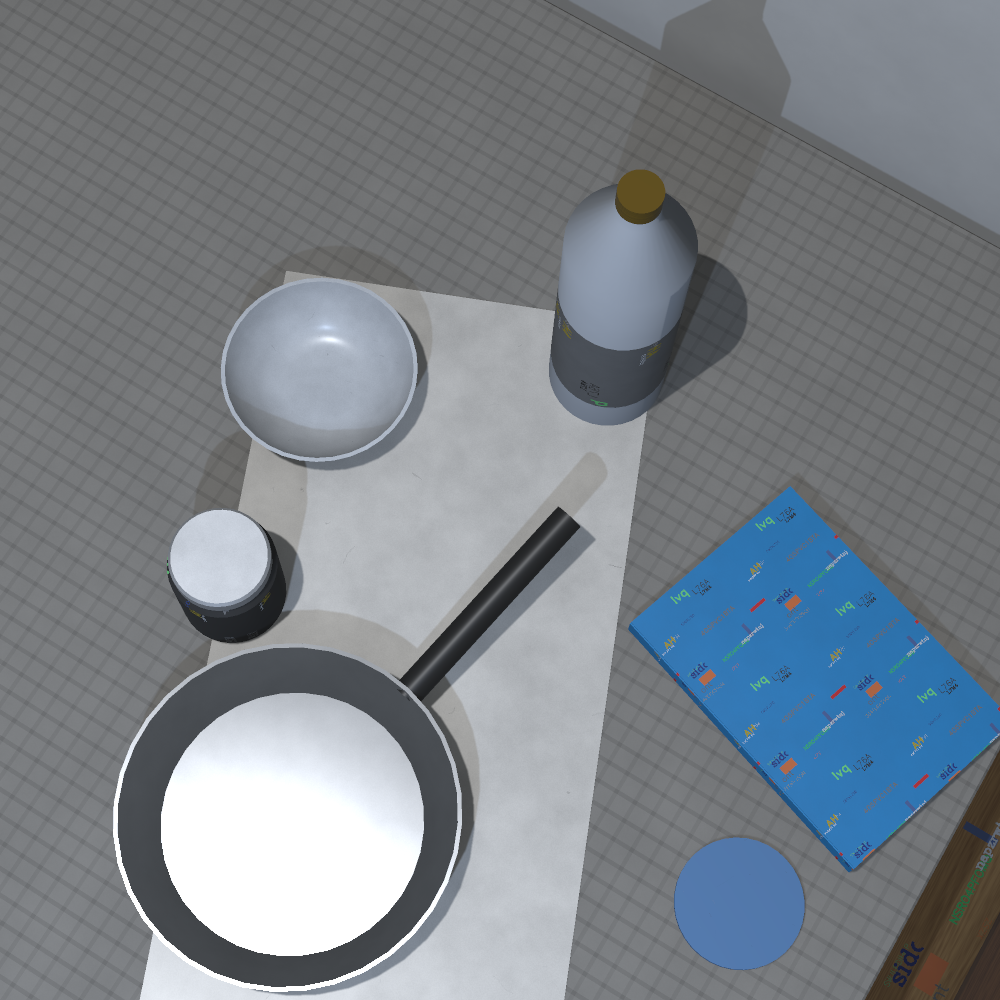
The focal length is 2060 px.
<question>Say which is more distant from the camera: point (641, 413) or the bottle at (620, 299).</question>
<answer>Point (641, 413)</answer>
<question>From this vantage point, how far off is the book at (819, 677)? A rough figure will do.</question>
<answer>1.5 meters</answer>
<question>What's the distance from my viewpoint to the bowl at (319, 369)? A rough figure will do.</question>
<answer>1.6 meters</answer>
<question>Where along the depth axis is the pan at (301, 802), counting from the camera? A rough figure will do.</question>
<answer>1.5 meters</answer>
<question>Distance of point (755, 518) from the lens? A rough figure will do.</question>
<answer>1.5 meters</answer>
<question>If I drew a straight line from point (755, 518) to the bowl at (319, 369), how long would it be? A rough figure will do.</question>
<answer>0.3 meters</answer>
